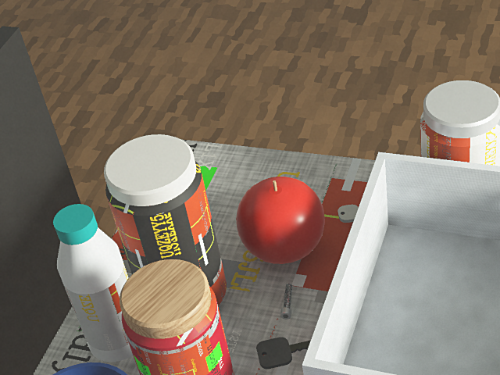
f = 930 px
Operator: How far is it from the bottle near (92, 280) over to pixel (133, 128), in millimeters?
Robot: 1728
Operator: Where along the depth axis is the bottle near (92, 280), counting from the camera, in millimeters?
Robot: 697
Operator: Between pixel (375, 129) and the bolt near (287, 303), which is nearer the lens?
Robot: bolt near (287, 303)
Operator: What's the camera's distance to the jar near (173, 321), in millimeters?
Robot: 613
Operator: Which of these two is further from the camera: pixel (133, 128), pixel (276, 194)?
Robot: pixel (133, 128)
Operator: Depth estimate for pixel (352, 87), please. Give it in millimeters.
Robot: 2406
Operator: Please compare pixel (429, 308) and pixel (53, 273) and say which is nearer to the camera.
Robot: pixel (429, 308)
